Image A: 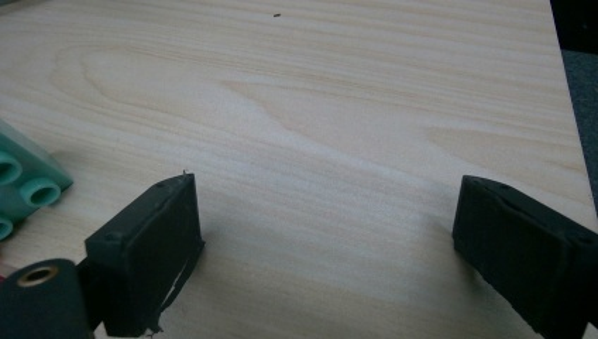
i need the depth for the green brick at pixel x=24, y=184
From where the picture was taken, the green brick at pixel x=24, y=184 is about 96 millimetres away.
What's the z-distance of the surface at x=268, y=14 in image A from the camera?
By my estimate, the surface at x=268, y=14 in image A is 156 millimetres from the camera.
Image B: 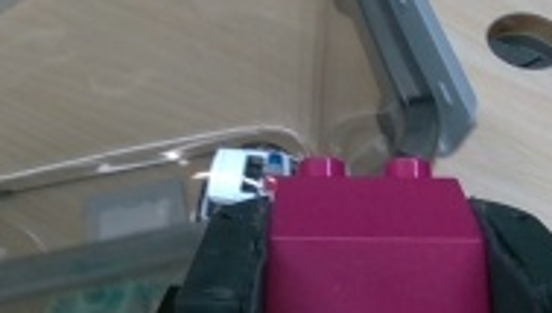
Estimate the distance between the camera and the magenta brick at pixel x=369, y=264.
The magenta brick at pixel x=369, y=264 lies at roughly 87 millimetres from the camera.
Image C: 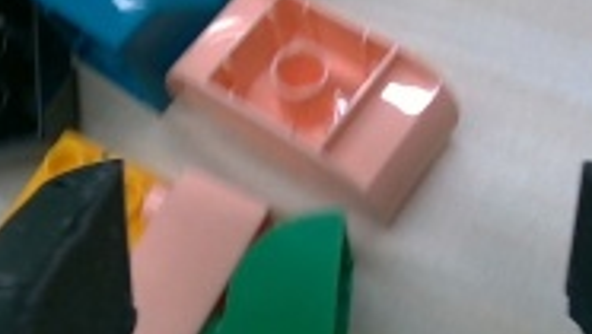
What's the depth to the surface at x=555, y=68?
Seen from the camera, the surface at x=555, y=68 lies at a depth of 169 millimetres.
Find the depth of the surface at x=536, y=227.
The surface at x=536, y=227 is at a depth of 153 millimetres.
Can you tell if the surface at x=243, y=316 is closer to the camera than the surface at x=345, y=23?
Yes.
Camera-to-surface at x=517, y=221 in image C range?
The depth at the surface at x=517, y=221 in image C is 155 millimetres.
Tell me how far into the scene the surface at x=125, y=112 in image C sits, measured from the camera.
Measured from the camera, the surface at x=125, y=112 in image C is 180 millimetres away.
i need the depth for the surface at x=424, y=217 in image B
The image puts the surface at x=424, y=217 in image B at a depth of 93 millimetres.
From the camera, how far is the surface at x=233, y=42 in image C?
Relative to the camera, the surface at x=233, y=42 in image C sits at a depth of 157 millimetres.
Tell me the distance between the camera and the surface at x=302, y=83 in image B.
The surface at x=302, y=83 in image B is at a depth of 327 millimetres.
